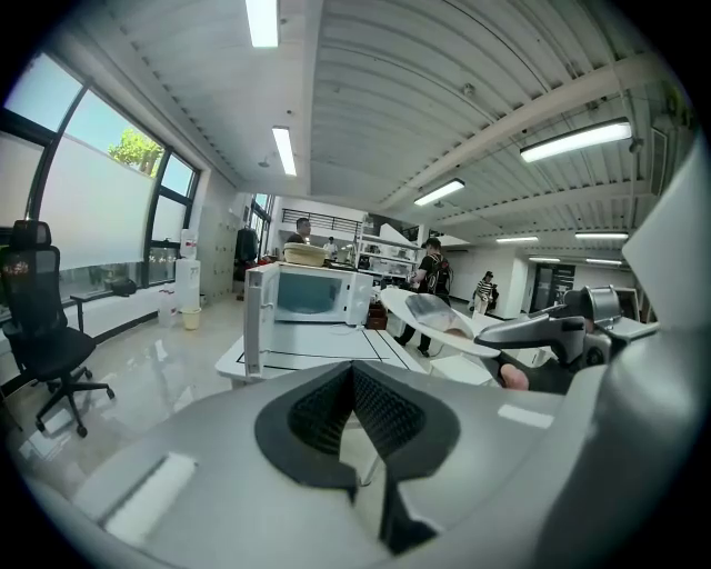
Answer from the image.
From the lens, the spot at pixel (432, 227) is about 186.1 inches away.
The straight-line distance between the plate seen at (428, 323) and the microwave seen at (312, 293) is 25.3 inches.
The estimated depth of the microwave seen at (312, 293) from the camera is 29.4 inches.
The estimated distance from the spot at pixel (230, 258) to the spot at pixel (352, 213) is 132.1 inches.
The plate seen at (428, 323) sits 6.4 inches from the camera.
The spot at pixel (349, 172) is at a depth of 112.0 inches.
